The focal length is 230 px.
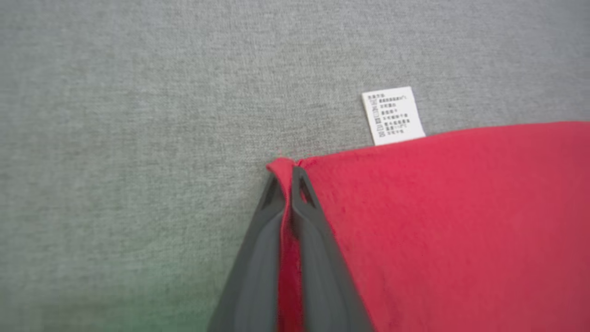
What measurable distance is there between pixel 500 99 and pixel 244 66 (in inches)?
5.02

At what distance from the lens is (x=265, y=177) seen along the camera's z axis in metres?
0.09

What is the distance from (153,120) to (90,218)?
0.138ft

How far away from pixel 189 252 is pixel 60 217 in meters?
0.05

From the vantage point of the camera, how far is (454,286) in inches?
3.49

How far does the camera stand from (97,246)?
0.08 meters

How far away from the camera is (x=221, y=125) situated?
0.299 feet

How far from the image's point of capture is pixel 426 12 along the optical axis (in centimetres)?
11.9

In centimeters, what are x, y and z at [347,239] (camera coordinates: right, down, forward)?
(2.1, 3.1, 8.8)

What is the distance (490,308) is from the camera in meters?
0.09

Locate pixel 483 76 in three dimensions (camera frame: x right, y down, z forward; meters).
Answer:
(0.098, -0.044, 0.113)

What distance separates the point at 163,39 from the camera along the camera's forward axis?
0.317 feet

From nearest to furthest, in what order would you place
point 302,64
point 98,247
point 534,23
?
point 98,247, point 302,64, point 534,23

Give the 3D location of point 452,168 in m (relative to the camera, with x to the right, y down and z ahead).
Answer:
(0.073, 0.004, 0.103)

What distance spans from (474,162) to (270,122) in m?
0.10

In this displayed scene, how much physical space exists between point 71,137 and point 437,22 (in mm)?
178

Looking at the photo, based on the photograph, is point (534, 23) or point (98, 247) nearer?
point (98, 247)

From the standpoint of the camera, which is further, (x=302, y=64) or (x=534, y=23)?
(x=534, y=23)

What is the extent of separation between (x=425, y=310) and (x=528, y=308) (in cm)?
5.0

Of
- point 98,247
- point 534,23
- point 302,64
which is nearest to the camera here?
point 98,247

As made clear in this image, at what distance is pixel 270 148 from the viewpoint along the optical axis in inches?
3.60

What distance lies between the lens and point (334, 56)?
0.344 ft
